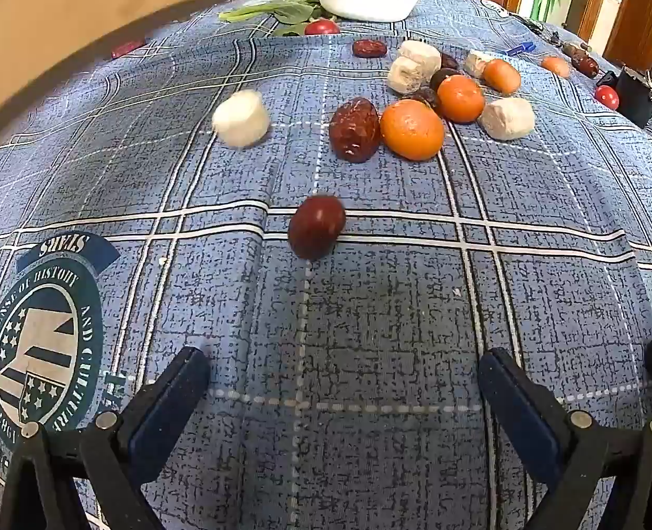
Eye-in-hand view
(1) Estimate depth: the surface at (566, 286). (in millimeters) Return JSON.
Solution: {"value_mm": 120}
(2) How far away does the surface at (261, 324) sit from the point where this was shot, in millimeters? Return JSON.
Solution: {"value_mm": 121}
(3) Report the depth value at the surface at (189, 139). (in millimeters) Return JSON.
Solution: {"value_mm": 187}
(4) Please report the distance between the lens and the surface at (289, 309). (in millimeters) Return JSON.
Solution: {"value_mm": 124}
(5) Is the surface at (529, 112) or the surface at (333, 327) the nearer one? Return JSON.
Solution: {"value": "surface at (333, 327)"}
